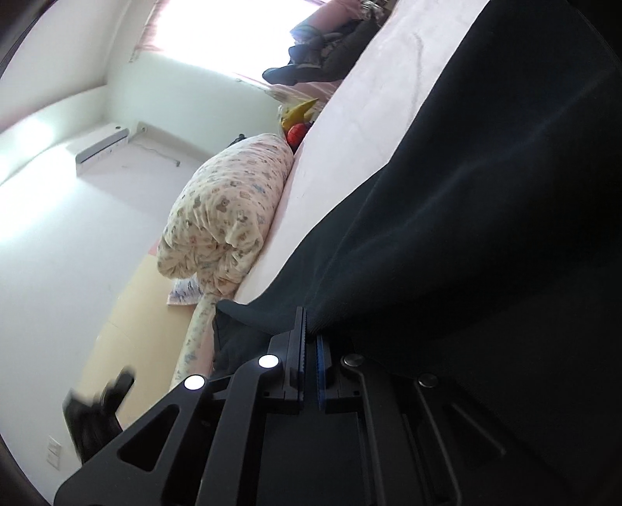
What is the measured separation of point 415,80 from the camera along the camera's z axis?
0.666 feet

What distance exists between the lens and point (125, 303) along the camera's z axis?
39.03 inches

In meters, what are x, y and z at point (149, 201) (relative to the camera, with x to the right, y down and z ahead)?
(-1.336, -0.427, 1.636)

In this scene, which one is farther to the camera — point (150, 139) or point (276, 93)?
point (150, 139)

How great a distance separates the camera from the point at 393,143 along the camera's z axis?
0.202m

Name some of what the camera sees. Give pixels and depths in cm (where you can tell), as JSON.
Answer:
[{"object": "pants", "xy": [486, 195]}, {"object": "quilt", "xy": [229, 210], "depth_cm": 60.8}]

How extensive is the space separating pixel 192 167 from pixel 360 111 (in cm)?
239.4

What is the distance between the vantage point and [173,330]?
3.389 feet

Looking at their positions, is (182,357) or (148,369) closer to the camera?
(182,357)

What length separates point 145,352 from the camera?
88.9 cm

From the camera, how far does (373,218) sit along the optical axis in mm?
136

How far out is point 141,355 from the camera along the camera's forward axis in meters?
0.866

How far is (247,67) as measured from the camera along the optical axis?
1.695m

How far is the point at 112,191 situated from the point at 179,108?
3.858ft

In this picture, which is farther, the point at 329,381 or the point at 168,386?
the point at 168,386

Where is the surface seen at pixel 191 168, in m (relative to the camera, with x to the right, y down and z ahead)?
(-1.265, -0.894, 2.204)

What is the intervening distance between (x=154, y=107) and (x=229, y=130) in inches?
39.40

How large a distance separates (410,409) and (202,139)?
2.762 m
